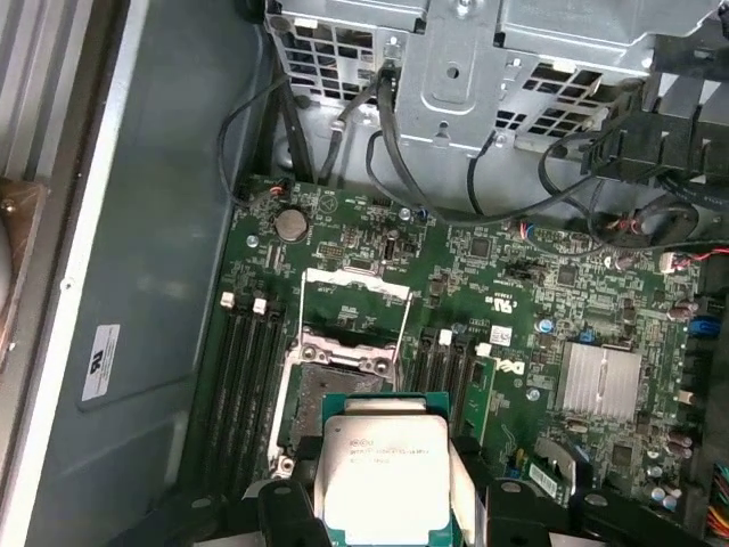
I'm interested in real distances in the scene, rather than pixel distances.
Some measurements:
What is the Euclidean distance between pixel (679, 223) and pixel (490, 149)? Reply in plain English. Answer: The straight-line distance between pixel (679, 223) and pixel (490, 149) is 12.9cm.
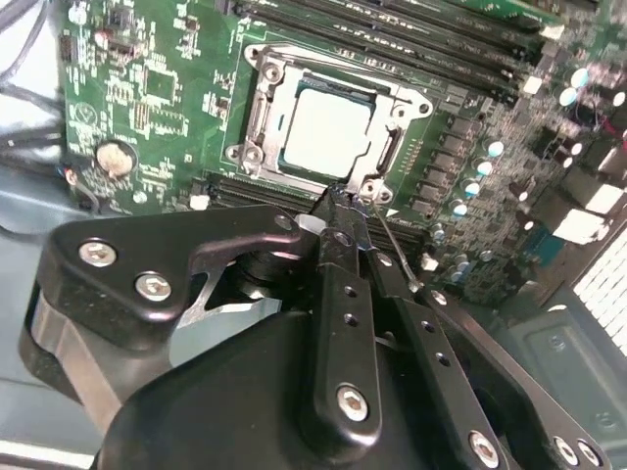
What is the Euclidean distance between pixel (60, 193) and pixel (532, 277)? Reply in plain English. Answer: The straight-line distance between pixel (60, 193) and pixel (532, 277) is 30.9cm.
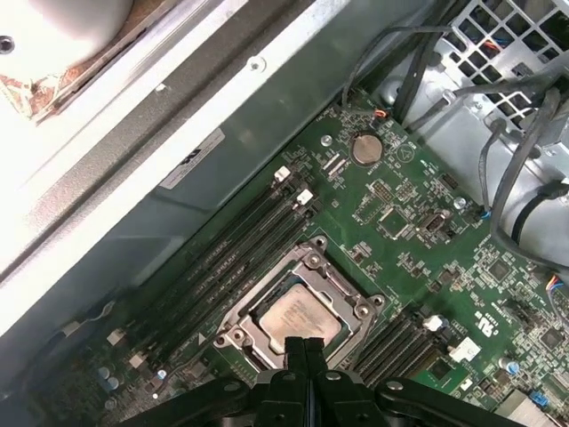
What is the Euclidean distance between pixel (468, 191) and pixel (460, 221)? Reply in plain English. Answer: The straight-line distance between pixel (468, 191) and pixel (460, 221) is 2.7cm.
